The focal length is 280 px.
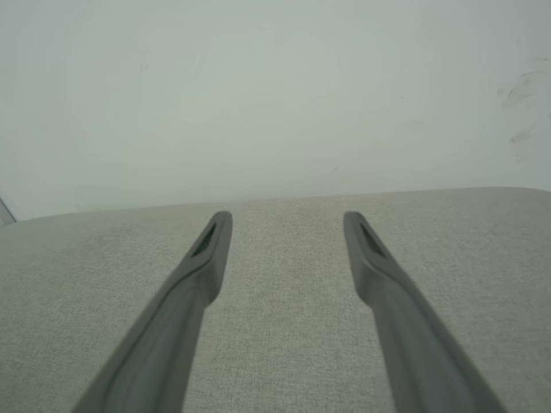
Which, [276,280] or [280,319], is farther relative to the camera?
[276,280]

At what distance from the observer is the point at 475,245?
0.31 meters

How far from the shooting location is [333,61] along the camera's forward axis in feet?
1.73

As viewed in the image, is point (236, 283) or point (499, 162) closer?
point (236, 283)

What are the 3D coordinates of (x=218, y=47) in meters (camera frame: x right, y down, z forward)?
(-0.112, -0.315, 0.550)

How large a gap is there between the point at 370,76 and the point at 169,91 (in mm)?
420

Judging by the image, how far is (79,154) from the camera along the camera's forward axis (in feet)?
2.39

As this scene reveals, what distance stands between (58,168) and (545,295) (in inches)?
39.70

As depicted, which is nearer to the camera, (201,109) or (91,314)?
(91,314)

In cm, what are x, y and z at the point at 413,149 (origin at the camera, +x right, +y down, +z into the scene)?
(29.3, -12.0, 58.3)

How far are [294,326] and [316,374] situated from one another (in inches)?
1.82

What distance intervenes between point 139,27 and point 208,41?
0.476 feet

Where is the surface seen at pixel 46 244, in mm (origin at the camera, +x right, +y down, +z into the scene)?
(-387, 64, 473)

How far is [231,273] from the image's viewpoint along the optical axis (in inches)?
12.90

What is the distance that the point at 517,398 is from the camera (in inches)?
7.08

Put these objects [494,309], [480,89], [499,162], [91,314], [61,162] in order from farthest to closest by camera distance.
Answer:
[61,162] > [499,162] > [480,89] > [91,314] > [494,309]

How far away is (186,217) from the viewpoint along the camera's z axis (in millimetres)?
474

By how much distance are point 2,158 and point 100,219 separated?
0.53 metres

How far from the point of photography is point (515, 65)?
47.5cm

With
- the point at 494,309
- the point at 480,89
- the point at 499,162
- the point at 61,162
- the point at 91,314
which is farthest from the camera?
the point at 61,162

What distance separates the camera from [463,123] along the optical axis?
0.54 meters

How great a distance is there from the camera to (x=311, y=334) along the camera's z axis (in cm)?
24.5

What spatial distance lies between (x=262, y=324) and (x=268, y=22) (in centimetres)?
51.8
